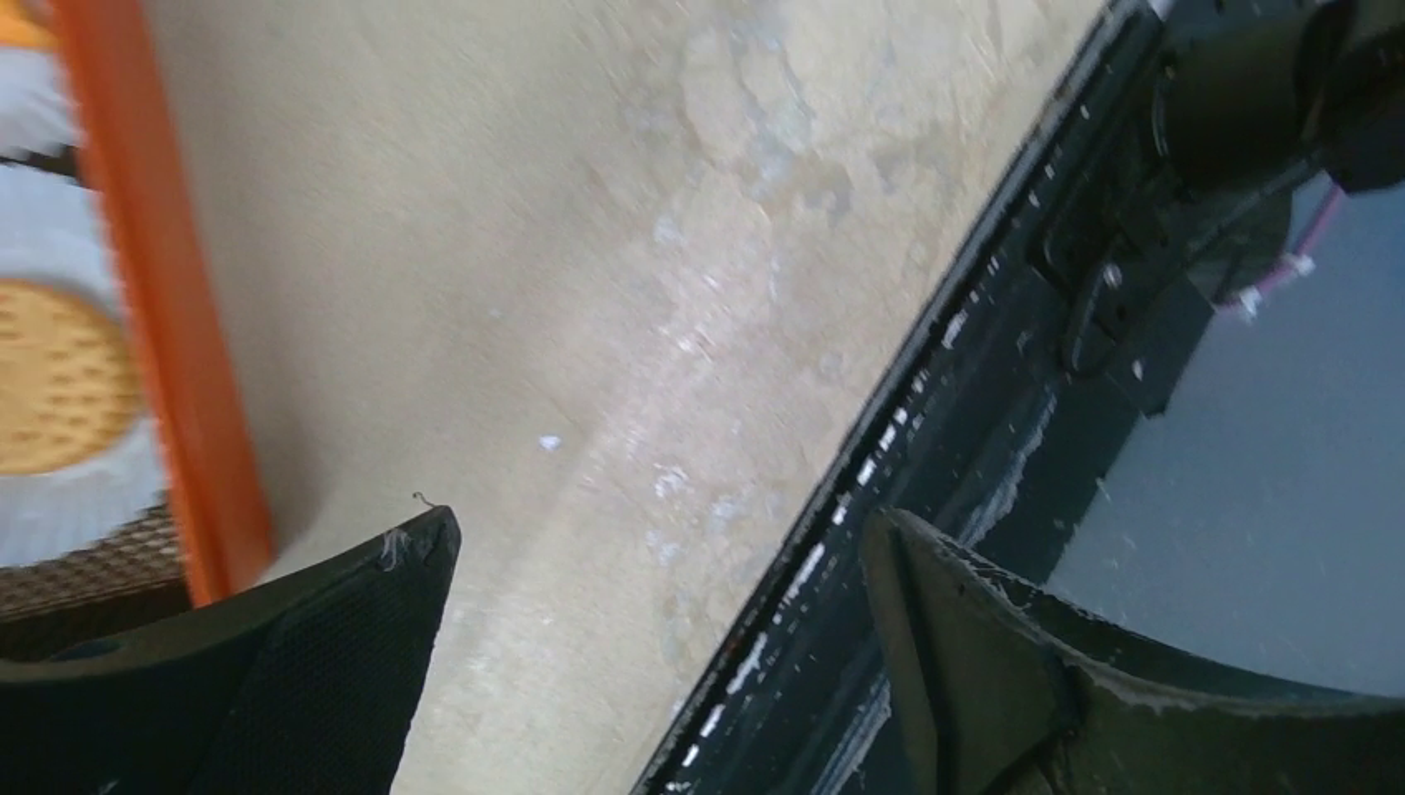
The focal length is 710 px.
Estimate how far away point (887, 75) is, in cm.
26.8
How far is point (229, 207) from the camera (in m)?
0.192
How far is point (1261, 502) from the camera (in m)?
0.367
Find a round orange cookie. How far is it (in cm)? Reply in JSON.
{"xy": [70, 393], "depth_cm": 17.0}
